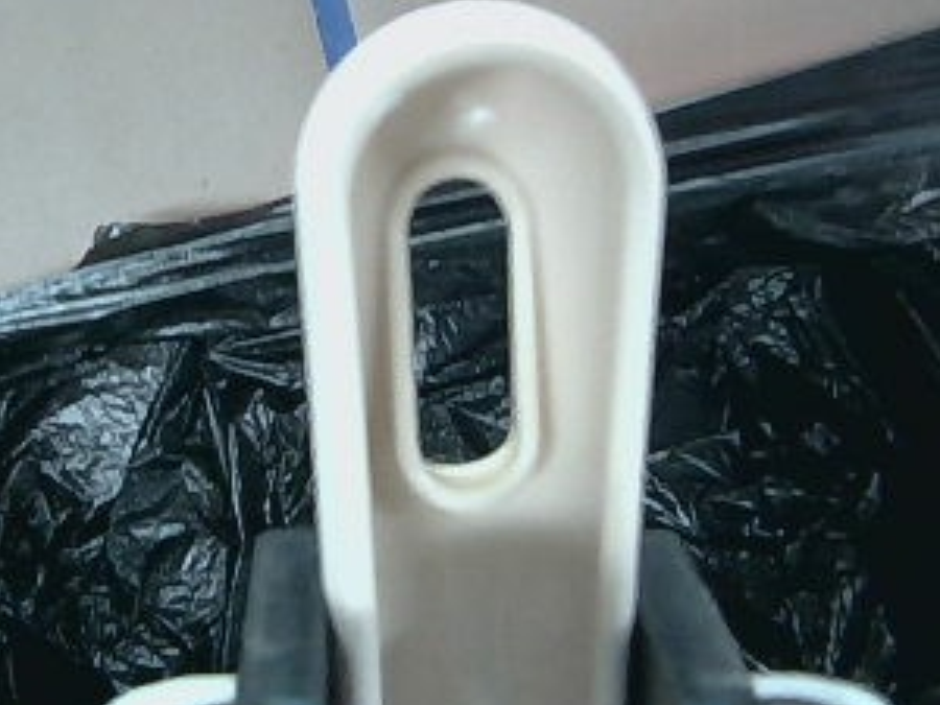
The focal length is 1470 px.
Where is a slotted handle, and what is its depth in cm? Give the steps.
Location: (480, 578)
Edges: (318, 499), (640, 499)
Size in pixels = 640 − 318 = 322 px
Real size ≈ 3.1 cm
Depth = focal length × real size / size in pixels = 1470 × 3.1 / 322 = 14.2 cm
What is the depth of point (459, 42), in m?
0.12
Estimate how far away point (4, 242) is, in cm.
41.1
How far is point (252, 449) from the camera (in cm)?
38.2
